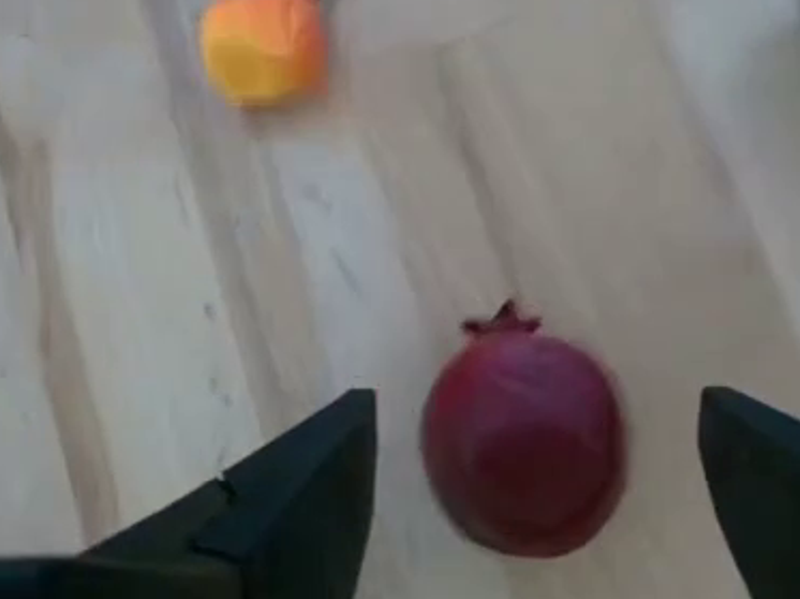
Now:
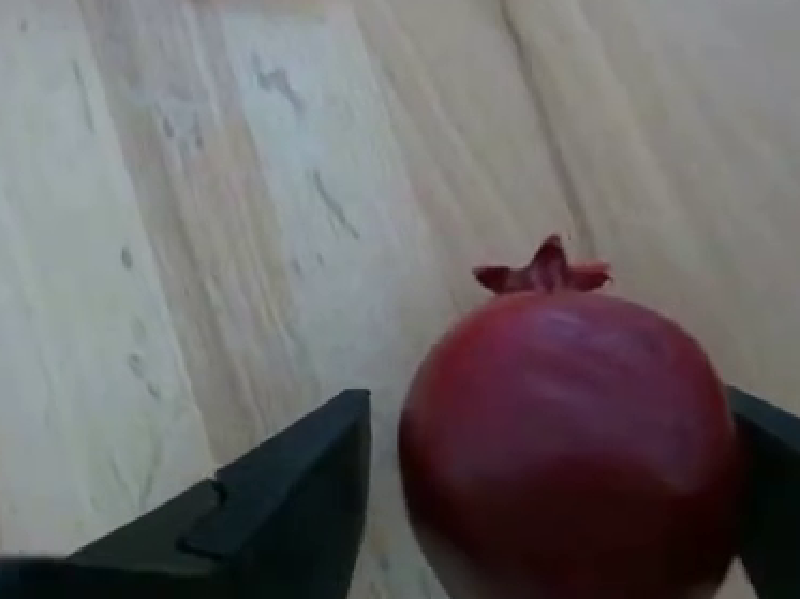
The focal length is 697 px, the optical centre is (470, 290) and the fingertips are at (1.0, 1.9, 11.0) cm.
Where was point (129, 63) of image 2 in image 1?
[213, 180]
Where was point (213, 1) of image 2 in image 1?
[270, 141]
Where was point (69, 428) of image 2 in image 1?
[166, 427]
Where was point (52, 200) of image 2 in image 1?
[158, 271]
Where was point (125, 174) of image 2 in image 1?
[208, 253]
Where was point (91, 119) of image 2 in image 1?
[186, 216]
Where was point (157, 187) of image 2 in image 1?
[230, 262]
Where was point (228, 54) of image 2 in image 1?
[279, 175]
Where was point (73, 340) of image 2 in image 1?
[170, 366]
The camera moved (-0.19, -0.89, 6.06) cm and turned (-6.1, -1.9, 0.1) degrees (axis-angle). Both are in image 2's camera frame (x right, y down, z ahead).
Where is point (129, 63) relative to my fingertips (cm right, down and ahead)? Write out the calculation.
In image 1: (213, 180)
Lens distortion: small
Without the rotation = (213, 180) rotated by (6.1, 1.9, -0.1) degrees = (233, 105)
Disparity in x = 233 - 129 = 104 px
Pixels from centre = 233 - 470 = -237 px
Depth = (focal length · move right - pixels from centre · move ahead) / disparity = (697 · (-0.19) - (-237) · 6.06) / 104 = (-132.43 - (-1436.22)) / 104 = 1303.79 / 104 = 12.5 cm
Right of the camera = (x - centre x) · depth / focal length = (129 - 470) · 12.5 / 697 = -6.1 cm
Down from the camera = (y - centre y) · depth / focal length = (63 - 290) · 12.5 / 697 = -4.1 cm
From the fingertips = (right, down, depth) - fingertips = (-6.1, -4.1, 12.5) - (1.0, 1.9, 11.0) = (-7.1, -6.0, 1.5) cm
Is that point where the fingertips would close? no
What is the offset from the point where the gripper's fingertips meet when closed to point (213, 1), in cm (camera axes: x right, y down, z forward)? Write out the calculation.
In image 1: (270, 141)
Lens distortion: small
Without the rotation = (270, 141) rotated by (6.1, 1.9, -0.1) degrees = (289, 63)
Disparity in x = 289 - 213 = 76 px
Pixels from centre = 289 - 470 = -181 px
Depth = (focal length · move right - pixels from centre · move ahead) / disparity = (697 · (-0.19) - (-181) · 6.06) / 76 = (-132.43 - (-1096.86)) / 76 = 964.43 / 76 = 12.7 cm
Right of the camera = (x - centre x) · depth / focal length = (213 - 470) · 12.7 / 697 = -4.7 cm
Down from the camera = (y - centre y) · depth / focal length = (1 - 290) · 12.7 / 697 = -5.3 cm
From the fingertips = (right, down, depth) - fingertips = (-4.7, -5.3, 12.7) - (1.0, 1.9, 11.0) = (-5.7, -7.2, 1.7) cm
Is that point where the fingertips would close? no
